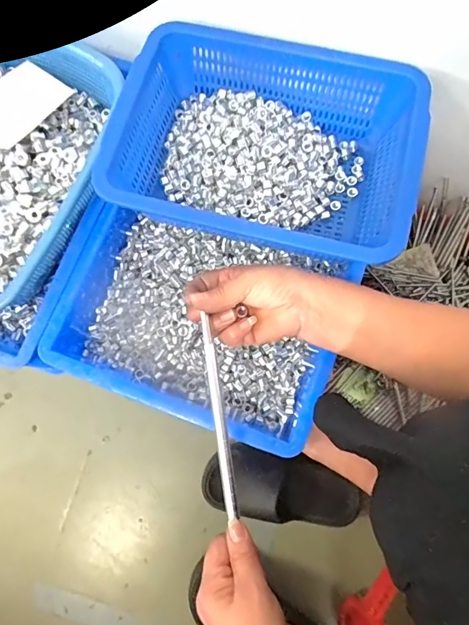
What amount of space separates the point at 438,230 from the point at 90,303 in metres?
0.519

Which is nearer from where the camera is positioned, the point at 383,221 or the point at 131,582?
the point at 383,221

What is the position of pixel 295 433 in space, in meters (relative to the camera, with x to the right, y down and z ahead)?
(0.063, 0.125, 0.412)

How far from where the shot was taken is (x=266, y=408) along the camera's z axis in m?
0.462

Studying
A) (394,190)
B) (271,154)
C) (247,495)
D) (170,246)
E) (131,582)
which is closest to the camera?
(394,190)

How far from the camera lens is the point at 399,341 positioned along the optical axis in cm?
34.9

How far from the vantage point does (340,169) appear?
1.608 feet

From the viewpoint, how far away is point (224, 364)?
487 millimetres

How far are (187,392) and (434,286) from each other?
1.348 ft

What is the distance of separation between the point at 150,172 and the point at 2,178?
0.626ft

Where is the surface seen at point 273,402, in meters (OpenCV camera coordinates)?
(0.045, 0.104, 0.463)

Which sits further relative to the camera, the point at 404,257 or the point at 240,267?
the point at 404,257

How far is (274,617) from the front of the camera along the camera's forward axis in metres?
0.316

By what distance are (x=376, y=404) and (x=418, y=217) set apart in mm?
302

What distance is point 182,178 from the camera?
0.474 m

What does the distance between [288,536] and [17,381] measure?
567 mm

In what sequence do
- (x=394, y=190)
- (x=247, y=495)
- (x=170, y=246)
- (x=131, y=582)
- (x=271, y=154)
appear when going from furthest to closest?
(x=131, y=582), (x=247, y=495), (x=170, y=246), (x=271, y=154), (x=394, y=190)

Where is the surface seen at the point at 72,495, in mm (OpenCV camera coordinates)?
(-285, 322, 705)

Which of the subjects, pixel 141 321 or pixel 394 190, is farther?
pixel 141 321

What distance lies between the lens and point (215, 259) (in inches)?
20.19

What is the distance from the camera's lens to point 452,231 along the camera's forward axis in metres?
0.614

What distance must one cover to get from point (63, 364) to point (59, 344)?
59 mm

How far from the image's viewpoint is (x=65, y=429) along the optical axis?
72.8 centimetres
